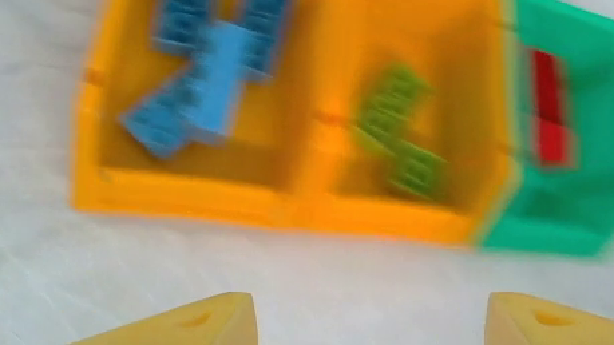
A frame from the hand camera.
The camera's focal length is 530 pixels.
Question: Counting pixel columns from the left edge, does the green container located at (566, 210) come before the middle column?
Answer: No

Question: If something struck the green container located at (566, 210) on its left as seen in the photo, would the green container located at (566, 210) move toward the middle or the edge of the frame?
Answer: The edge

